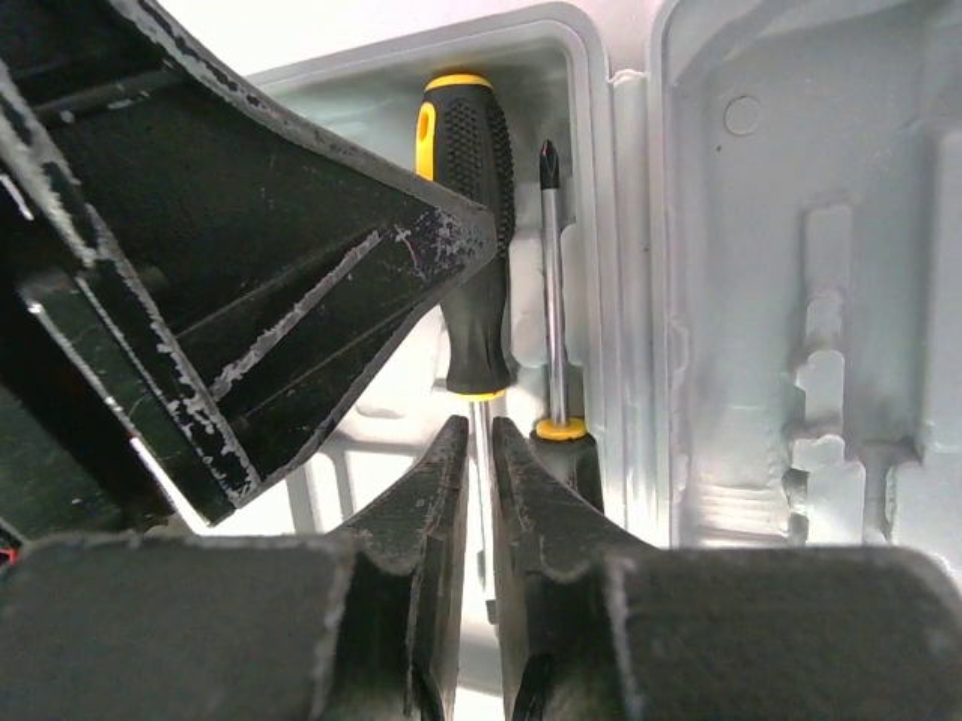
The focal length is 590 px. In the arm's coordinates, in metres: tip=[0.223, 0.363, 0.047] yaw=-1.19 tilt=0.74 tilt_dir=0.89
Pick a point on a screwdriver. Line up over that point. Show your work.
Screwdriver: at (562, 442)
Where the gripper would land: (504, 405)
Offset right in the picture ≈ 0.018 m
Offset up in the picture ≈ -0.008 m
Picture right, in the arm's axes = (cos(yaw), sin(yaw)) = (cos(-1.19), sin(-1.19)) = (0.372, -0.928)
Picture up, in the arm's axes = (-sin(yaw), cos(yaw)) = (0.928, 0.372)
Move = offset right * picture right + offset up * picture up = 0.018 * (0.372, -0.928) + (-0.008) * (0.928, 0.372) = (-0.001, -0.020) m
Goal = tip + move = (0.223, 0.363) + (-0.001, -0.020) = (0.222, 0.343) m
Length of the move = sqrt((-0.001)^2 + (-0.020)^2) = 0.02002 m
Lined up to begin with (within 0.02 m)? 0.02002 >= 0.02, so no
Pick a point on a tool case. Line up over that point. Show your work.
Tool case: at (762, 244)
Where the gripper would land: (504, 405)
Offset right in the picture ≈ 0.062 m
Offset up in the picture ≈ 0.046 m
Picture right, in the arm's axes = (cos(yaw), sin(yaw)) = (cos(-1.19), sin(-1.19)) = (0.372, -0.928)
Picture up, in the arm's axes = (-sin(yaw), cos(yaw)) = (0.928, 0.372)
Move = offset right * picture right + offset up * picture up = 0.062 * (0.372, -0.928) + 0.046 * (0.928, 0.372) = (0.066, -0.040) m
Goal = tip + move = (0.223, 0.363) + (0.066, -0.040) = (0.289, 0.323) m
Length of the move = sqrt(0.066^2 + (-0.040)^2) = 0.077 m
Lined up to begin with (within 0.02 m)? 0.077 >= 0.02, so no
